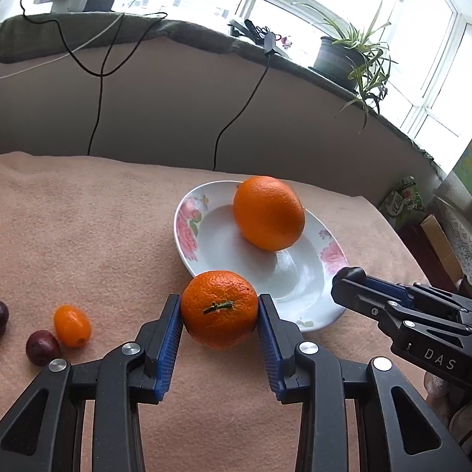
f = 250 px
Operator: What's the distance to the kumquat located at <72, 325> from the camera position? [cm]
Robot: 12.6 cm.
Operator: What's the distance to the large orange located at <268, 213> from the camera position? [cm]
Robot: 21.4 cm.
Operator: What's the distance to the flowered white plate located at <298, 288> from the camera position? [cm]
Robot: 22.8 cm.
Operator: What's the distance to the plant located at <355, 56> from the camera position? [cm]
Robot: 37.4 cm.
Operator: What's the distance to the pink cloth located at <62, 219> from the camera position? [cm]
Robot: 19.7 cm.
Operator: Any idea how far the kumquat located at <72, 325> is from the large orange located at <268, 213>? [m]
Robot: 0.175 m.
